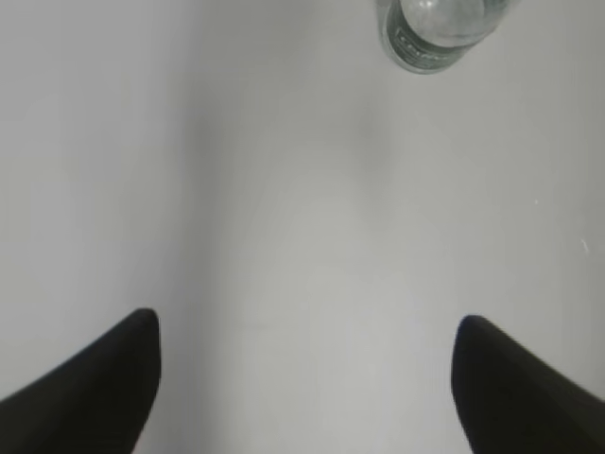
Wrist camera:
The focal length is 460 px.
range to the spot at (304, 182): 14 in
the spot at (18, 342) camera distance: 14 in
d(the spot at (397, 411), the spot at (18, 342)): 12 in
